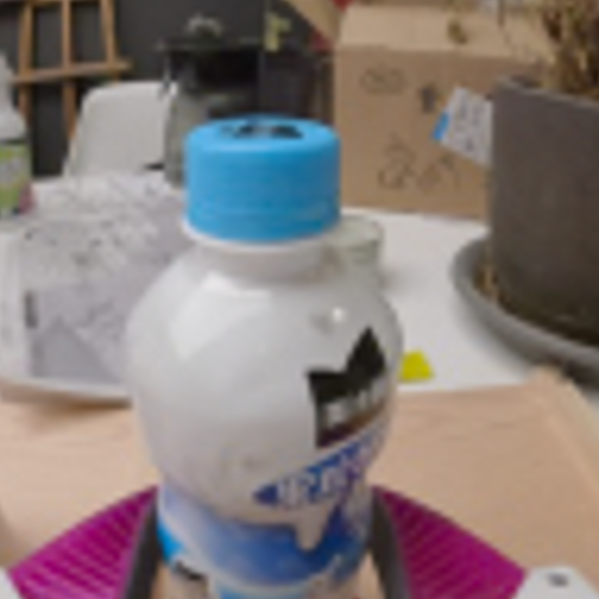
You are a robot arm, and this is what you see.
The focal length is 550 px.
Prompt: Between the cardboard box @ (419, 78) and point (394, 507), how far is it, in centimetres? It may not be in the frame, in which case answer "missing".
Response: 60.4

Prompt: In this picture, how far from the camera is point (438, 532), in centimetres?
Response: 12.4

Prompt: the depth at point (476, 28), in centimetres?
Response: 61.3

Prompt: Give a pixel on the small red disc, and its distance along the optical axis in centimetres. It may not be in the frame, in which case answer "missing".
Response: missing

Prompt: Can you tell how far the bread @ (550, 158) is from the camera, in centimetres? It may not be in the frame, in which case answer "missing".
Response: missing

